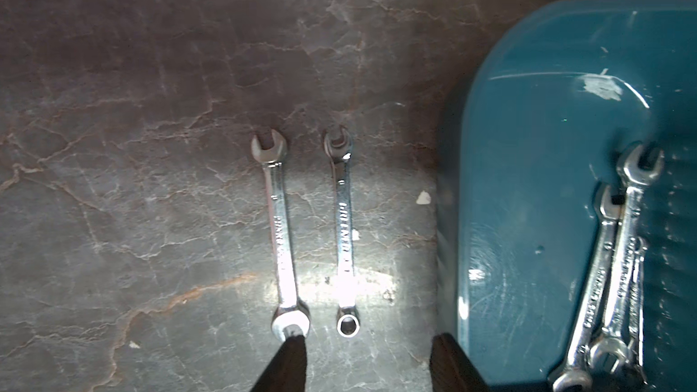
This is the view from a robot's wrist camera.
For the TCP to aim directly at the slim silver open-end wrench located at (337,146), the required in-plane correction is 0.7 inches to the left and 0.9 inches up.
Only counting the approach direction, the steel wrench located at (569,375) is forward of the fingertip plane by 2.6 inches.
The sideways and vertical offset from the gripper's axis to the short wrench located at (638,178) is 6.7 inches to the right and 0.0 inches up.
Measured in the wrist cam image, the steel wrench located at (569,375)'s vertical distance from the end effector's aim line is 4.8 inches down.
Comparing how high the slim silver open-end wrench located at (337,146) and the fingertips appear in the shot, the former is higher.
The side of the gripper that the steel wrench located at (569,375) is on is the right.
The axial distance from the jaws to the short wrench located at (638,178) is 4.2 inches.
